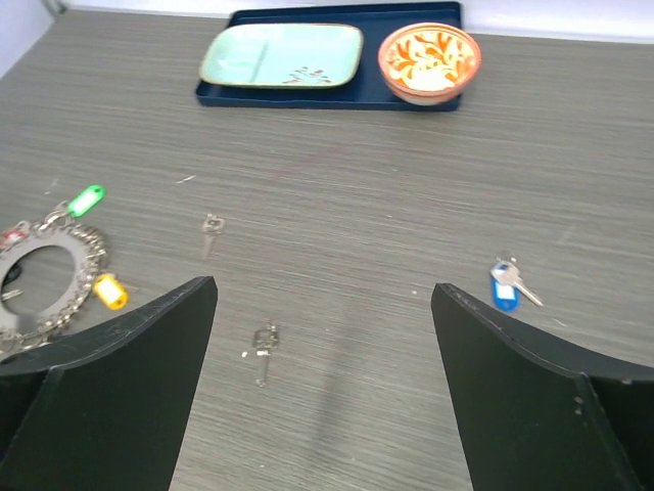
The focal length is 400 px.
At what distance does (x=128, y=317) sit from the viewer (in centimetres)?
10.5

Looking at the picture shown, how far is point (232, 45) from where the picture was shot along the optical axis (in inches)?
22.97

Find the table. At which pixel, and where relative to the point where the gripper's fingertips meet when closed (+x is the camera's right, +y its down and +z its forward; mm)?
[321,409], offset (-3, 123, 193)

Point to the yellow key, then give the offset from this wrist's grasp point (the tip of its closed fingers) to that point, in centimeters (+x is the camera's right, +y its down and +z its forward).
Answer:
(109,291), offset (-22.8, 3.1, 27.0)

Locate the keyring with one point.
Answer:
(74, 291)

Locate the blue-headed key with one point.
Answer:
(502, 287)

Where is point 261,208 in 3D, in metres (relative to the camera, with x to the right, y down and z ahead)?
(-0.077, -0.042, 0.457)

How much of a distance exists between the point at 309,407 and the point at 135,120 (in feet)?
1.505

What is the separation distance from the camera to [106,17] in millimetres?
702

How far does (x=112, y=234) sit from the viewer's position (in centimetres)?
46.3

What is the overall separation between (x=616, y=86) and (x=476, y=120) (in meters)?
0.177

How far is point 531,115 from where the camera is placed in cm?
47.6

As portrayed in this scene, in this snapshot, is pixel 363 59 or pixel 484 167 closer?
pixel 484 167

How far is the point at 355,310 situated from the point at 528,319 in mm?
157

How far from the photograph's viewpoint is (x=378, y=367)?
354 mm

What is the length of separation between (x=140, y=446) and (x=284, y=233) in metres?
0.346

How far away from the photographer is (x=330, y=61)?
1.792 ft

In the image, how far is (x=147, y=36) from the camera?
657 millimetres

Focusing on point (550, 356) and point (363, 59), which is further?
point (363, 59)

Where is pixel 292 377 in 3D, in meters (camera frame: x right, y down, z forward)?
(-0.032, 0.119, 0.359)
